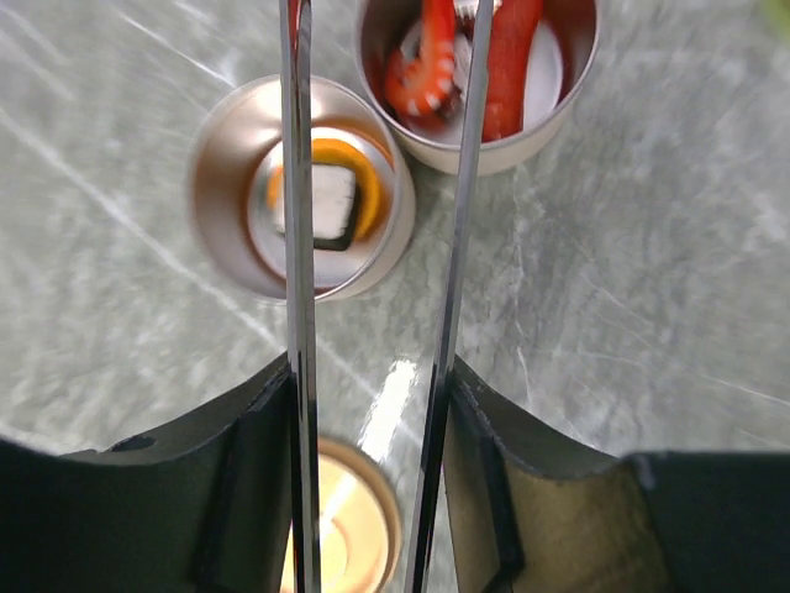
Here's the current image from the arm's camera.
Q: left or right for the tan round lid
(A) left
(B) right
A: A
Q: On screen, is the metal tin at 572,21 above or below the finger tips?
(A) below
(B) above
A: B
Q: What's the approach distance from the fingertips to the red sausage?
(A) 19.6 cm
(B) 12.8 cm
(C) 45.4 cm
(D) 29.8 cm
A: A
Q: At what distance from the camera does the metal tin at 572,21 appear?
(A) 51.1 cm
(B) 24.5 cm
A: B
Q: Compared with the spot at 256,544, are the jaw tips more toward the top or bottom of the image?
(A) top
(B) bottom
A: A
